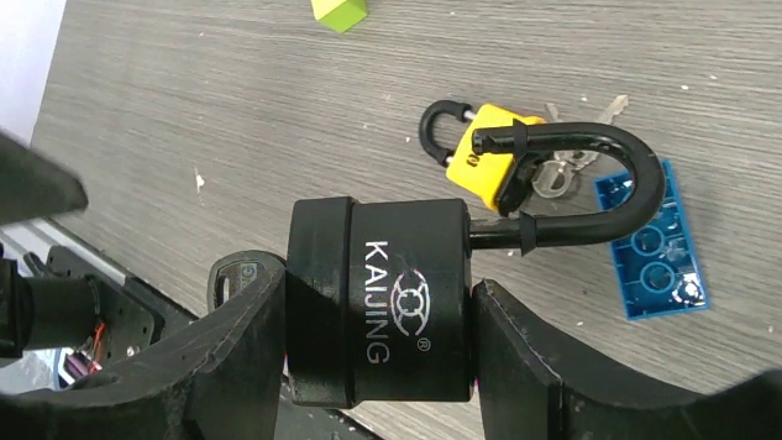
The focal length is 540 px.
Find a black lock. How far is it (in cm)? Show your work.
Pixel: (379, 283)
Opposite edges: (375, 204), (381, 399)
Apparent size = sqrt((381 - 375)**2 + (399 - 204)**2) = 195 px
True size ~ 5.0 cm
Distance = focal length * true size / apparent size = 540 * 5.0 / 195 = 13.8 cm
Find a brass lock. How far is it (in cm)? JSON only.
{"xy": [492, 174], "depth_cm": 25.9}
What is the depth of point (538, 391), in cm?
8.5
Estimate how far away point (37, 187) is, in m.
0.193
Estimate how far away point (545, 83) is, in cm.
27.9
